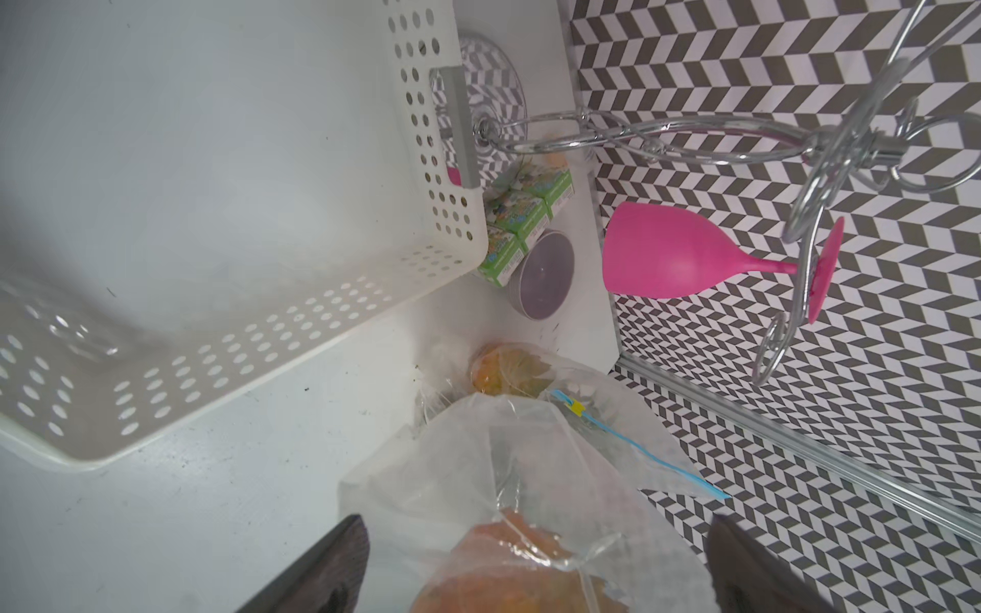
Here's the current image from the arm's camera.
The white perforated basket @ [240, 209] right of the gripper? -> No
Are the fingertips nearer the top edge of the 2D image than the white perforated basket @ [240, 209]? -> No
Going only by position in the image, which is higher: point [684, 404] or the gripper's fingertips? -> Point [684, 404]
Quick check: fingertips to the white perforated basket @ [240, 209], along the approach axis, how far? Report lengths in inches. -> 8.2
